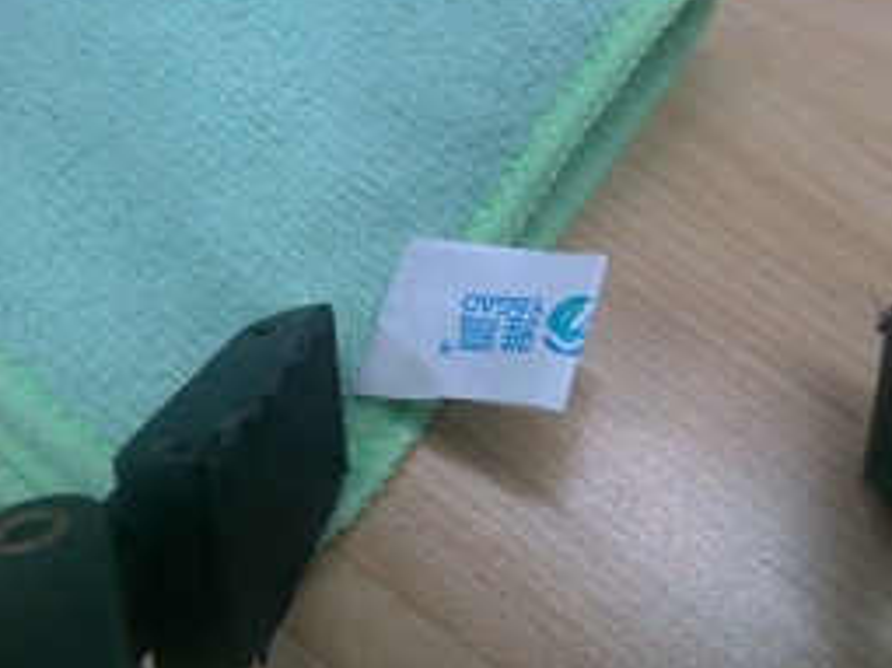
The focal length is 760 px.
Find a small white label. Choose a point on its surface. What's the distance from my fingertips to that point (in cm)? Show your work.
Where the fingertips would meet: at (601, 355), depth ~ 11.2 cm
Small white label: at (487, 306), depth ~ 9.4 cm
Ahead = object depth - fingertip depth = 9.4 - 11.2 = -1.8 cm
Right of the fingertips ~ -1.5 cm
Down from the fingertips ~ -0.7 cm
Distance = sqrt(ahead**2 + right**2 + down**2) = sqrt((-1.8)**2 + (-1.5)**2 + (-0.7)**2) = 2.4 cm
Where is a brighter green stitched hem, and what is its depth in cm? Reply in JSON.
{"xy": [29, 452], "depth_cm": 9.3}
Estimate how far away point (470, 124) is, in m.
0.115
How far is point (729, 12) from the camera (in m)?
0.143
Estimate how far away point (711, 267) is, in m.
0.118
